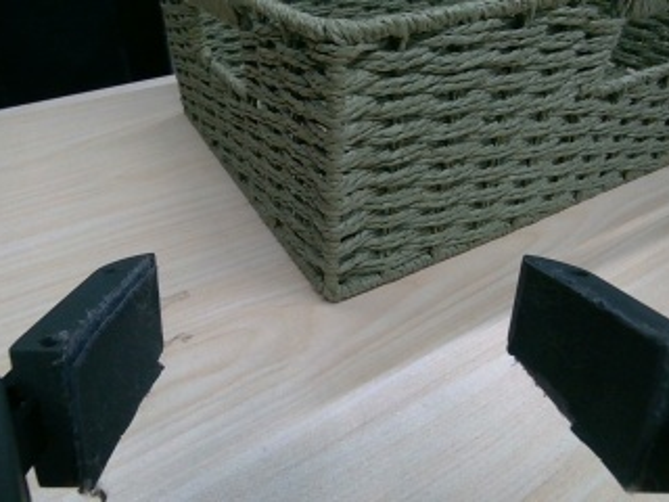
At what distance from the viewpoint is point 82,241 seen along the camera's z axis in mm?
255

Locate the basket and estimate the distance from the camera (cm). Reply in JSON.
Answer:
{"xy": [440, 137], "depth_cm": 19.7}

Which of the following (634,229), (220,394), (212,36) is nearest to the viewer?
(220,394)

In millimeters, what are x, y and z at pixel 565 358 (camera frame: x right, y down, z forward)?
(43, 20, 89)

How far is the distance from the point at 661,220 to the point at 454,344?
6.30 inches

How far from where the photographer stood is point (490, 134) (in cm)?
21.3

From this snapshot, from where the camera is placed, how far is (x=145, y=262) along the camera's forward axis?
9.1 centimetres

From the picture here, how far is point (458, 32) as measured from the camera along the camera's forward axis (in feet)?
0.57

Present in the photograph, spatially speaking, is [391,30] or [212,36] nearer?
[391,30]

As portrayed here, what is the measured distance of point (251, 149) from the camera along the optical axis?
0.821ft

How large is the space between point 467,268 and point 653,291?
87 millimetres

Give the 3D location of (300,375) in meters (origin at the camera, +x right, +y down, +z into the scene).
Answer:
(-0.015, 0.053, 0.194)

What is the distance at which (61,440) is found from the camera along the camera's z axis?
6.5 cm

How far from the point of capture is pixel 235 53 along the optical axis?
366 millimetres

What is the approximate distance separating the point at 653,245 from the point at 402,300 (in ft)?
0.47

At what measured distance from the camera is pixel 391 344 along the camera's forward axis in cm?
20.7

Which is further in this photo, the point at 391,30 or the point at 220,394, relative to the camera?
the point at 220,394

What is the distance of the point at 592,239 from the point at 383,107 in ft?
0.52
